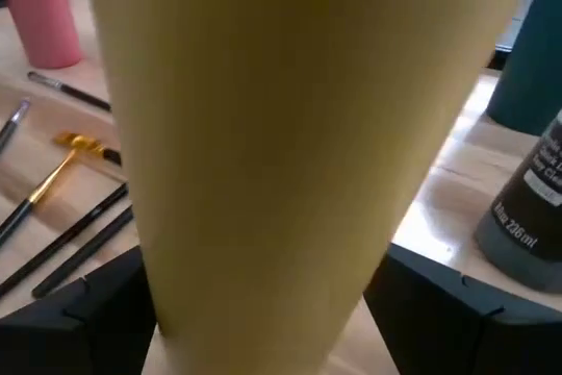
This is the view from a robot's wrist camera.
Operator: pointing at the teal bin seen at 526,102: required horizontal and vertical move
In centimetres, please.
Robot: right 20.8, then up 2.7
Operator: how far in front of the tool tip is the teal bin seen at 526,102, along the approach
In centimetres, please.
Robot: 16.3
